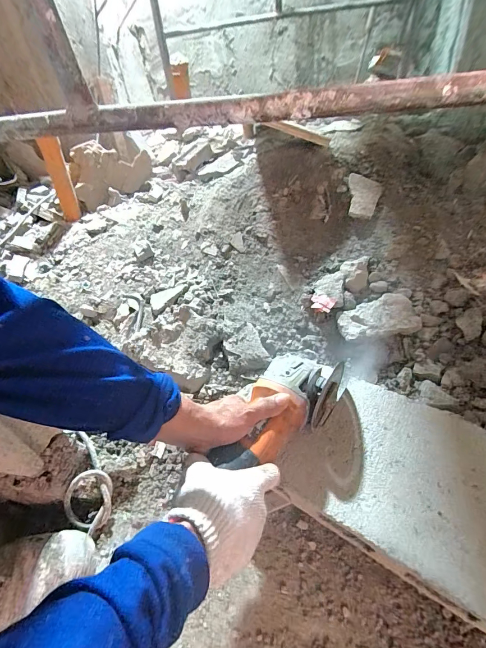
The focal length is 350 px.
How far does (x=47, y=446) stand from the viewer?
1.684ft

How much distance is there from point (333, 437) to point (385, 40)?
239.1cm

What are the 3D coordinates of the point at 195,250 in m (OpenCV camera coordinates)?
(-0.128, -0.198, 0.935)

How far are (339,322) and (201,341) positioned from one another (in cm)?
28.4

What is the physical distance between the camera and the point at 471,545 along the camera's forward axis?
36.8 centimetres

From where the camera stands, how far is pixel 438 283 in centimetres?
70.3

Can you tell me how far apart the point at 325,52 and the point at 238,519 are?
8.992 ft

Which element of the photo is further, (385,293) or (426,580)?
(385,293)

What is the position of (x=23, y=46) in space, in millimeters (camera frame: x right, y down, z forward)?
(-853, -1080, 1346)

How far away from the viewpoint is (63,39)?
1.142 feet

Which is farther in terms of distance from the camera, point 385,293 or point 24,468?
point 385,293

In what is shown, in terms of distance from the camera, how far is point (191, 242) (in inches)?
37.43

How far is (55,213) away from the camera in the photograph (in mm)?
1235

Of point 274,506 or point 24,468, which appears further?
point 274,506

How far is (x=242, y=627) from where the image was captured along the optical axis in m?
0.433

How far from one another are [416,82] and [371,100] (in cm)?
3.8

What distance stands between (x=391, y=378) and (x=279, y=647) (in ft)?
1.442

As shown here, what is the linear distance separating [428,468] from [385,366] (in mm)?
257

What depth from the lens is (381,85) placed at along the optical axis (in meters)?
0.308

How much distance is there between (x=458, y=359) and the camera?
633 millimetres

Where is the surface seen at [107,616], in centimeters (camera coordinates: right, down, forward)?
(-8.5, 18.2, 21.6)

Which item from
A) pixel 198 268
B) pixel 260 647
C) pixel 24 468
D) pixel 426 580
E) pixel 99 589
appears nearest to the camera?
pixel 99 589

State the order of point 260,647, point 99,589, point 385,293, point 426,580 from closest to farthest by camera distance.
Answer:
point 99,589 → point 426,580 → point 260,647 → point 385,293
